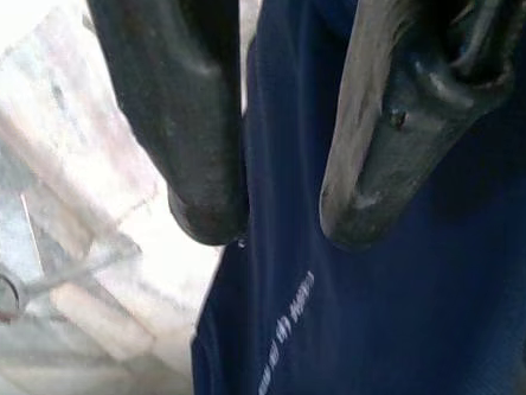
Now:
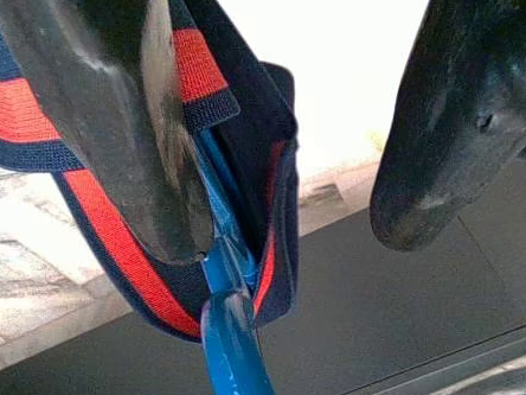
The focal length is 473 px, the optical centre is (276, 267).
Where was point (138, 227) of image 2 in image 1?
on the gripper
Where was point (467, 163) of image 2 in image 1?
on the gripper
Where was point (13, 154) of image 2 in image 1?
moved
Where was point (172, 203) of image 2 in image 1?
on the gripper
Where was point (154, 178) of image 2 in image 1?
on the gripper
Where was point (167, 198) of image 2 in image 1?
on the gripper
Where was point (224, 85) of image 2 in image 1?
moved
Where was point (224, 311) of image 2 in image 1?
moved
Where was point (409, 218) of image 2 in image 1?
on the gripper
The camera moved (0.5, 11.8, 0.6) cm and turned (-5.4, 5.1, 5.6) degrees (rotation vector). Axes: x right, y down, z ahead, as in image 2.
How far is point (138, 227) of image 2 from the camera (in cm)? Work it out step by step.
Match in image 1: it moves with the camera, so can't triangulate
Estimated depth: about 7.9 cm
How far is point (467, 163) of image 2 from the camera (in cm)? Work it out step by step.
Match in image 1: it moves with the camera, so can't triangulate
Estimated depth: about 6.8 cm
